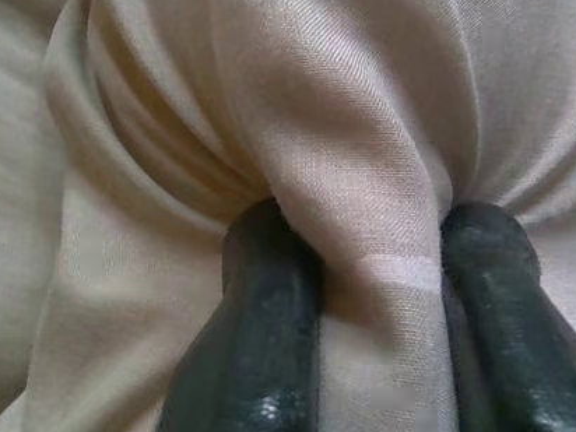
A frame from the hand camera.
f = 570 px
The point at [236, 35] closer than the point at [561, 102]? Yes or no?
yes
how much further is the point at [74, 238] than the point at [295, 375] from the cam
Answer in cm.
5.6 centimetres
Depth reading at the point at [460, 420]? Answer in cm.
6.2 centimetres
